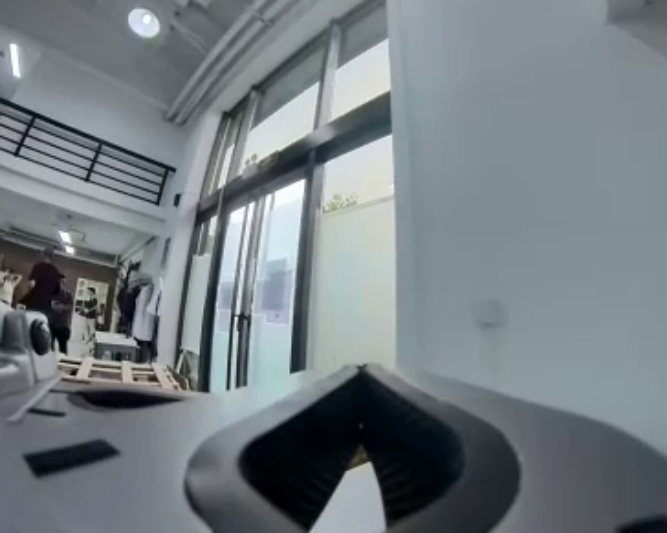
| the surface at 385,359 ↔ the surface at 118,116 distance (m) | 5.44 |
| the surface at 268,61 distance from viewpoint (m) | 3.06 |
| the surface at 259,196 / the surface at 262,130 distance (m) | 1.04 |
